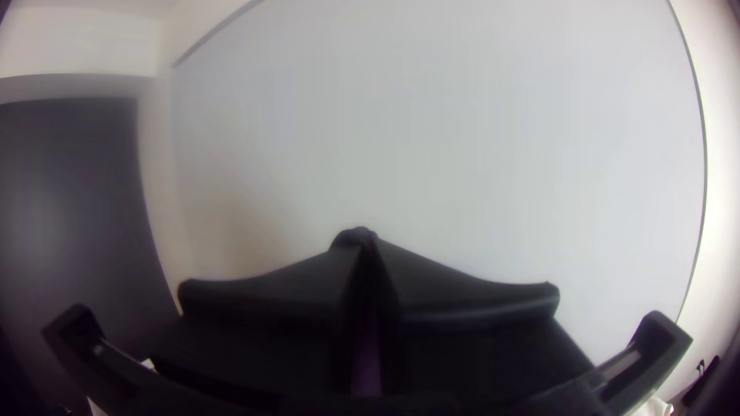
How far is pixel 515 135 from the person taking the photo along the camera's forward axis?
0.470 m

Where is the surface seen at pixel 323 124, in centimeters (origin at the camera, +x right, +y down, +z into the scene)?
(-11.5, -12.7, 62.8)

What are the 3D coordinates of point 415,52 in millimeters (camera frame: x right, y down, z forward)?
(98, -271, 525)

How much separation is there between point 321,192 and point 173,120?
83.9 centimetres

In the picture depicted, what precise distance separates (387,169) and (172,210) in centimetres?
108.7

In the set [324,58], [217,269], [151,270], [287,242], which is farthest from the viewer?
[151,270]

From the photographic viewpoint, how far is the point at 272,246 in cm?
74.3

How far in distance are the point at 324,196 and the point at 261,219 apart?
0.824 feet

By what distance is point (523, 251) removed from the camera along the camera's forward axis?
1.592 feet

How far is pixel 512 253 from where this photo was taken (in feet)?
1.624

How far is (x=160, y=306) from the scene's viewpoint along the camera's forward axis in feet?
3.721

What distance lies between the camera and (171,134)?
0.930m

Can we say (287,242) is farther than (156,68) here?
No

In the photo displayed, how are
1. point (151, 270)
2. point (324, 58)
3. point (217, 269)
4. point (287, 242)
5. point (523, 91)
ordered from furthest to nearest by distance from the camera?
1. point (151, 270)
2. point (217, 269)
3. point (287, 242)
4. point (324, 58)
5. point (523, 91)

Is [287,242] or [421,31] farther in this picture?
[287,242]

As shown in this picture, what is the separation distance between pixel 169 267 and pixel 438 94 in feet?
5.283

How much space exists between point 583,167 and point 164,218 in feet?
5.441

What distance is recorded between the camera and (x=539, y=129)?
450 mm

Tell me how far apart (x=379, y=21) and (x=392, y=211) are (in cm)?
44.3

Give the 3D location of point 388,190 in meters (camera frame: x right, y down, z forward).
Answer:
(0.040, 0.031, 0.584)

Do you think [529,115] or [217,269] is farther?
[217,269]

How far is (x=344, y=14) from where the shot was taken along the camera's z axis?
57.2cm

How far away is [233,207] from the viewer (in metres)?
0.796
